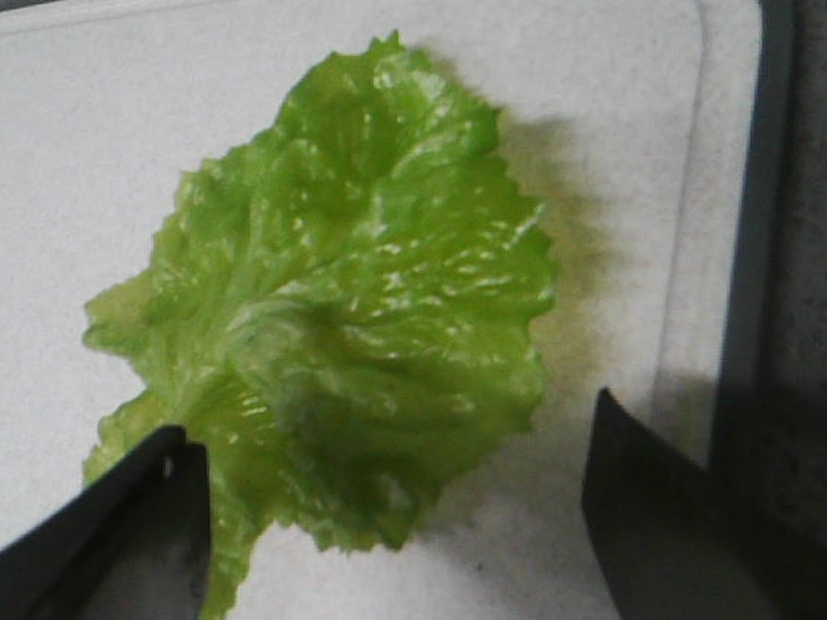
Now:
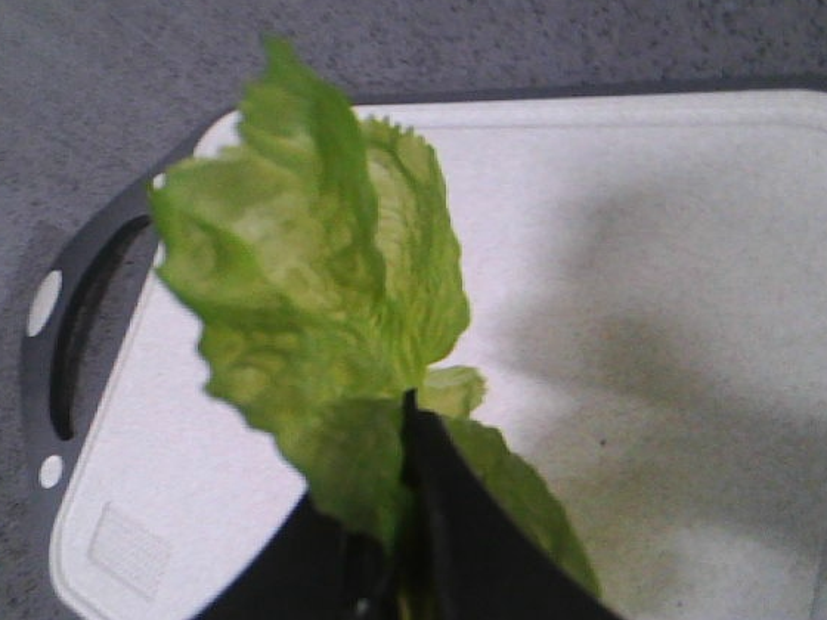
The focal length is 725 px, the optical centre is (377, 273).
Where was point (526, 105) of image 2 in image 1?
out of view
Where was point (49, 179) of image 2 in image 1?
out of view
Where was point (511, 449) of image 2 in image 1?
hidden
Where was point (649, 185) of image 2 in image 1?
[439, 40]
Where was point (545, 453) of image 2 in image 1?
hidden
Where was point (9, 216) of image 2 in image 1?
out of view
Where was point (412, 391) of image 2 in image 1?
on the gripper
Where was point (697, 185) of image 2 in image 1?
[492, 32]
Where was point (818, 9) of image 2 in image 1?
out of view
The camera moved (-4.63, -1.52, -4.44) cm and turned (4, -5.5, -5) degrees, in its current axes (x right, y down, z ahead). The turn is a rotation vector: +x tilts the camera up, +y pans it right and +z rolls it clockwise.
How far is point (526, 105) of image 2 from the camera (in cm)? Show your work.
Same point in image 1: out of view, so can't triangulate
Depth by eye ~ 26.3 cm
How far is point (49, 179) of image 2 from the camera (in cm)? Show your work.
Same point in image 1: out of view, so can't triangulate
Depth by eye ~ 46.7 cm
